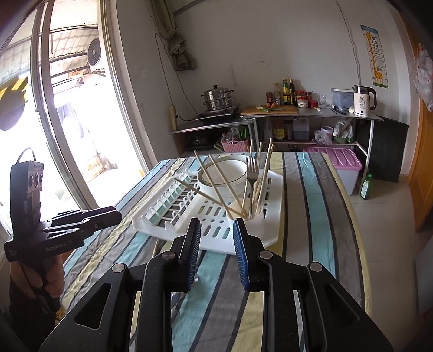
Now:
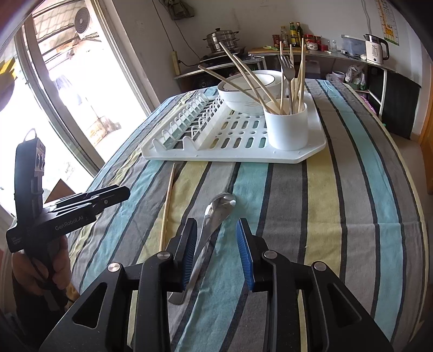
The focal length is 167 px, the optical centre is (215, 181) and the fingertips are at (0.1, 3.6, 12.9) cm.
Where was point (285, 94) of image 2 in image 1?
[247, 194]
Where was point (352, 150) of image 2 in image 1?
[305, 239]
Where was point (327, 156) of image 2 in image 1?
[278, 248]
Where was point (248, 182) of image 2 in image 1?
[209, 268]
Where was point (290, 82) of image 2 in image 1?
[253, 184]
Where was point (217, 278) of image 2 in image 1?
[179, 329]
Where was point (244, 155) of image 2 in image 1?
[210, 244]
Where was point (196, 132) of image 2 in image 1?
[175, 216]
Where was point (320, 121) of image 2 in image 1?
[282, 210]
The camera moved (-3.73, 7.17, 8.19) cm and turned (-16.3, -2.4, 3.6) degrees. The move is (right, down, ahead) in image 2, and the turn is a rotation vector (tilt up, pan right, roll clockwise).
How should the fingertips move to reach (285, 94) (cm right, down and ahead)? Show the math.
In image 1: (247, 194)
Lens distortion: too large to triangulate
Depth by eye: about 22.3 cm
Right of the camera: about 11.1 cm
Down from the camera: about -13.9 cm
Offset = (right, down, depth) - fingertips = (11.1, -13.9, 22.3) - (0.1, 3.6, 12.9) = (11.0, -17.5, 9.4) cm
Would closing now pinch that exact spot? no
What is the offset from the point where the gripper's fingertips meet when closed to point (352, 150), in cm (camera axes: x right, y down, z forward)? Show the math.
In image 1: (305, 239)
Lens distortion: too large to triangulate
Depth by eye: about 20.2 cm
Right of the camera: about 22.5 cm
Down from the camera: about -5.1 cm
Offset = (right, down, depth) - fingertips = (22.5, -5.1, 20.2) - (0.1, 3.6, 12.9) = (22.4, -8.7, 7.3) cm
Would closing now pinch that exact spot? no
